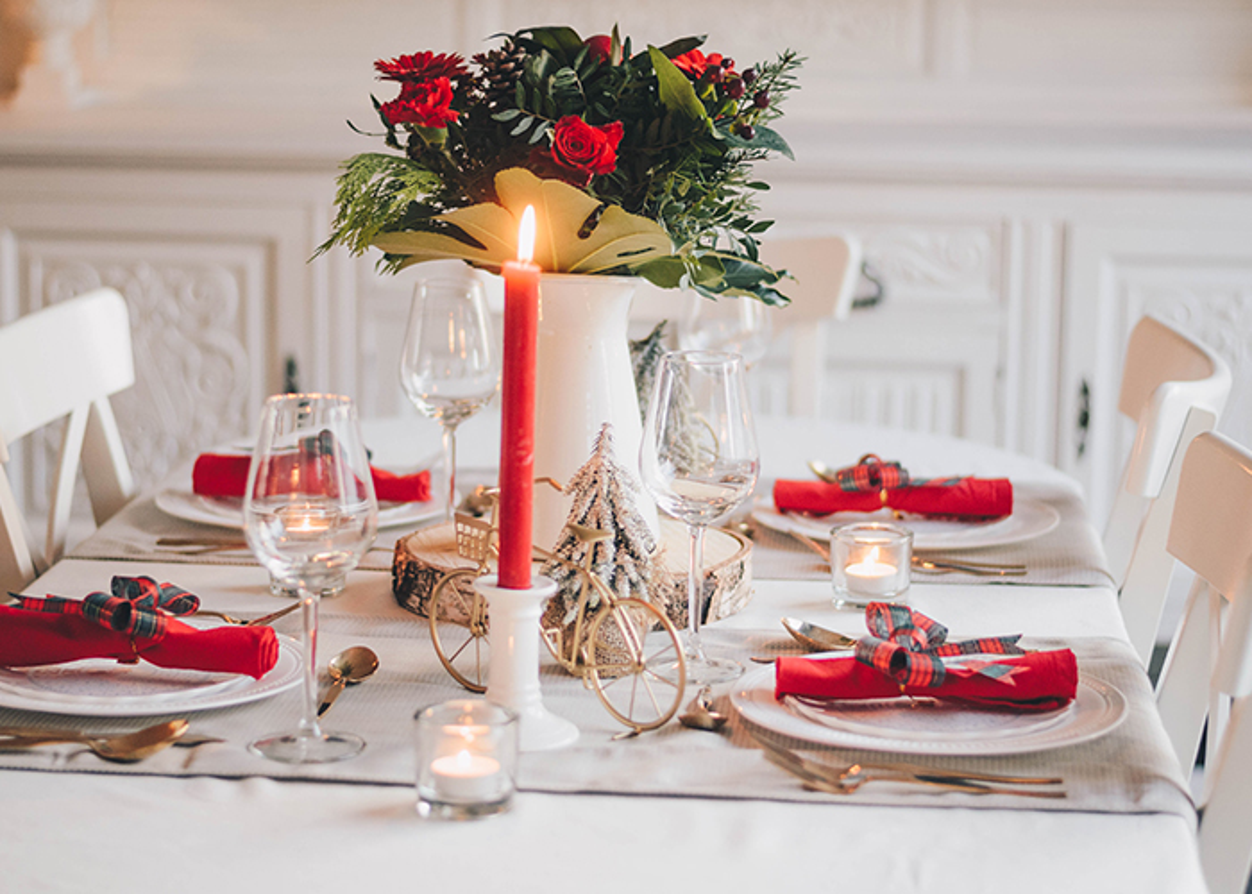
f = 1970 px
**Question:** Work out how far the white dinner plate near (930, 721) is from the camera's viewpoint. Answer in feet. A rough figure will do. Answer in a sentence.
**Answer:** It's roughly 4 ft from the lens.

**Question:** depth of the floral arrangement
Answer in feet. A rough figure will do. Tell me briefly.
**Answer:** 5 ft.

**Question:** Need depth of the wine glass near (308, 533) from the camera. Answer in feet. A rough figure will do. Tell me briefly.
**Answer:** Roughly 4 ft.

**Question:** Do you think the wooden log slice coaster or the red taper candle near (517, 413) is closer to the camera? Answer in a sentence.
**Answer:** I'd say the red taper candle.

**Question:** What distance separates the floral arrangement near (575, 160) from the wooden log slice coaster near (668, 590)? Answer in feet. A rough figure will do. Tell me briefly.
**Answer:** roughly 1 ft

